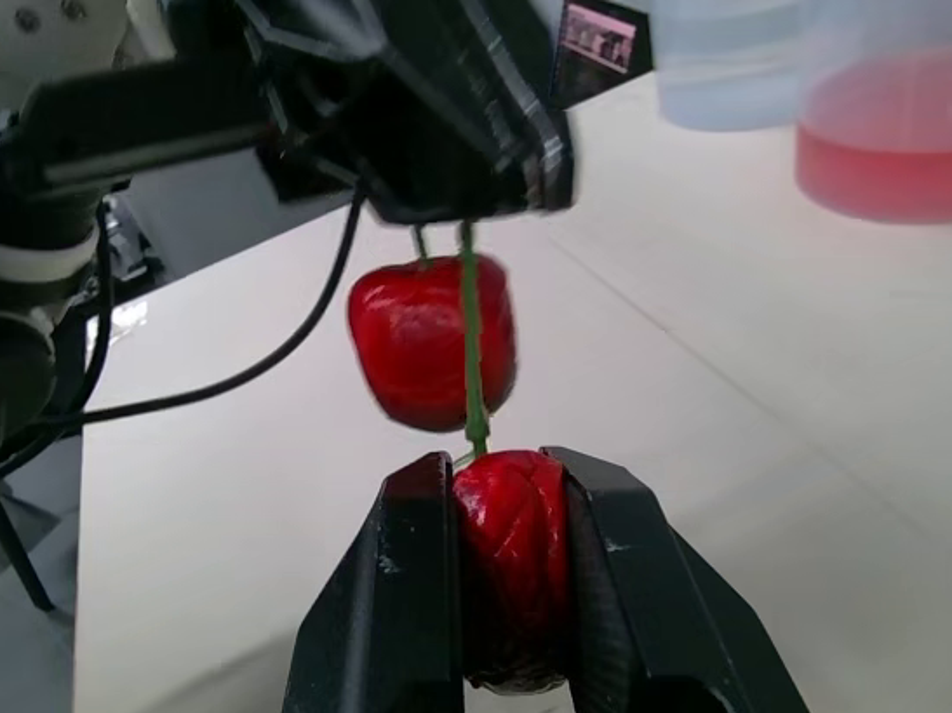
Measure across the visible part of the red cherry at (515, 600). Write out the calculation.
Real size ≈ 2.8 cm
Opposite edges: (506, 453), (521, 692)
Apparent size = √((521 − 506)² + (692 − 453)²) = 239 px
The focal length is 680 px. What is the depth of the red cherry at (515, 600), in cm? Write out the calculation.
Depth = focal length × real size ÷ apparent size = 680 × 2.8 ÷ 239 = 8.0 cm
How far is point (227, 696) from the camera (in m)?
0.33
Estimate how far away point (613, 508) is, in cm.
7.2
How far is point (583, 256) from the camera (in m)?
0.52
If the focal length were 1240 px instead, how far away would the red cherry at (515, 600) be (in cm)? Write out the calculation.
Depth = focal length × real size ÷ apparent size = 1240 × 2.8 ÷ 239 = 14.5 cm
